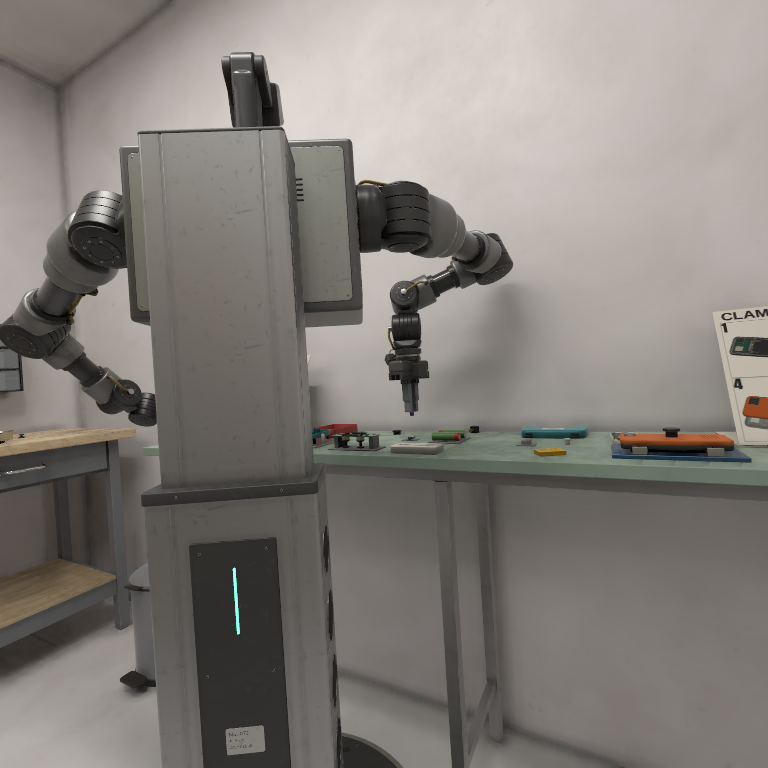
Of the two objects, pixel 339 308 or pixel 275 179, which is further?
pixel 339 308

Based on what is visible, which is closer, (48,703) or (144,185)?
(144,185)

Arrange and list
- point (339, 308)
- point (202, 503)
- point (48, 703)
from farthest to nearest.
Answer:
point (48, 703) > point (339, 308) > point (202, 503)

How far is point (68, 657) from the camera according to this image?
1.65m

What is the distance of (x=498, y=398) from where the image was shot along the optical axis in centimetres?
117.0

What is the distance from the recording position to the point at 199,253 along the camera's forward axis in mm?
515

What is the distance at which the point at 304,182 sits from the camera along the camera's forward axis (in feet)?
2.08

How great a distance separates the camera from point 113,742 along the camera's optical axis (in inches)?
48.31

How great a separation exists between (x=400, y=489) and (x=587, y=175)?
1.02 meters

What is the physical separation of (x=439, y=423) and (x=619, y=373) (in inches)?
19.61

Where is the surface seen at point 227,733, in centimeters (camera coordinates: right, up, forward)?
(-19.0, -42.5, 50.2)

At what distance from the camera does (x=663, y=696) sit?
3.304 feet

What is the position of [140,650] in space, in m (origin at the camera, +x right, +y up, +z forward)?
(-0.862, -0.944, 1.461)

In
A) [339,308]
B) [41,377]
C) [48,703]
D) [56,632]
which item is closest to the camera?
[339,308]

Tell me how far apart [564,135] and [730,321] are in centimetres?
60.8

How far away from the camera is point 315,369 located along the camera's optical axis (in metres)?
1.47

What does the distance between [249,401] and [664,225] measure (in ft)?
3.36

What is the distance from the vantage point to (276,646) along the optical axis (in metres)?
0.51

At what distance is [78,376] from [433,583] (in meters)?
1.13

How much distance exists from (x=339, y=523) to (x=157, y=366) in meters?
1.07

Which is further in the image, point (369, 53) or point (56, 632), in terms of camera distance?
point (56, 632)

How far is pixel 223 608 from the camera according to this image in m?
0.50

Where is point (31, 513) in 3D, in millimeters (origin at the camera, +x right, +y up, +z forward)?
(-1723, -633, 2017)
